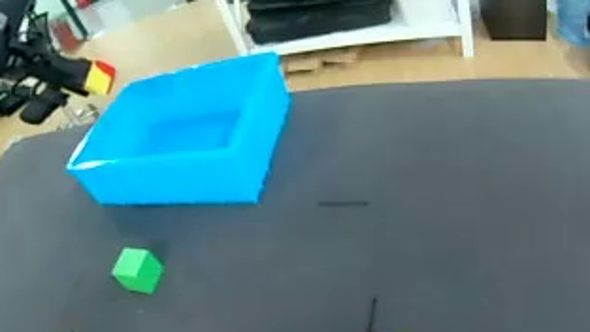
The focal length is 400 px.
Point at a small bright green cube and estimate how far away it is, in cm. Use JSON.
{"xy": [138, 270], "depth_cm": 34.7}
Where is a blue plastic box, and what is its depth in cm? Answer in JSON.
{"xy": [187, 136], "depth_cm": 50.3}
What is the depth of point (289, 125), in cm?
44.7
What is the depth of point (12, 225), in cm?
55.1
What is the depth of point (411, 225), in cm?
30.5
